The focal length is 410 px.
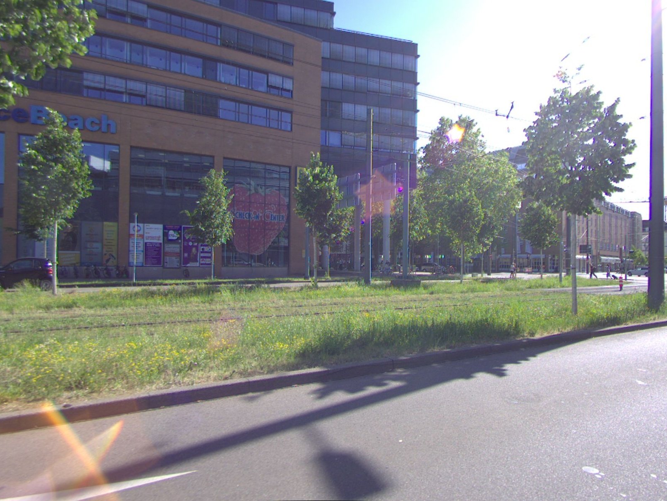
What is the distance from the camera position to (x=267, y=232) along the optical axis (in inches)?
1550

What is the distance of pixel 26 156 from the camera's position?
1399 cm

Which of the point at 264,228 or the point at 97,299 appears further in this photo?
the point at 264,228

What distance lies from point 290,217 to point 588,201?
3231 cm

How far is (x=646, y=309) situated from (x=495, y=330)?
6.44 metres

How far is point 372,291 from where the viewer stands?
18.6 meters

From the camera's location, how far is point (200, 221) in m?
28.2

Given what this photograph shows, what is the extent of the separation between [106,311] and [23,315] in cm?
186

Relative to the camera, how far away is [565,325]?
8.39 meters

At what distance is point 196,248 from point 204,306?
2459 centimetres

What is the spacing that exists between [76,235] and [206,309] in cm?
2597

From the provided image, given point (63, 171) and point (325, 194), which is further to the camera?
point (325, 194)

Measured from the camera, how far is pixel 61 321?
9.58 meters

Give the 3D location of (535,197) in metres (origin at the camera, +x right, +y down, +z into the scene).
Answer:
(5.08, -1.29, 10.54)

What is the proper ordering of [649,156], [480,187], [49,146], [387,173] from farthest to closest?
[480,187], [387,173], [49,146], [649,156]

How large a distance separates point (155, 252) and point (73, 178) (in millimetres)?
20222

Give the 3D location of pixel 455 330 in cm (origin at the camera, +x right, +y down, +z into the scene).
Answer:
(206, 131, 701)

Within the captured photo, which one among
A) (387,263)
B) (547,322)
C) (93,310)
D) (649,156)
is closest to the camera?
(547,322)

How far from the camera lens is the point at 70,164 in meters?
14.8

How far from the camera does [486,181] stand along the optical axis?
171ft

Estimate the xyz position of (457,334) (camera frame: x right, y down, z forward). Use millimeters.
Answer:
(2144, 1387, 7145)

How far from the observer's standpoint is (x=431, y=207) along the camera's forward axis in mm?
53523
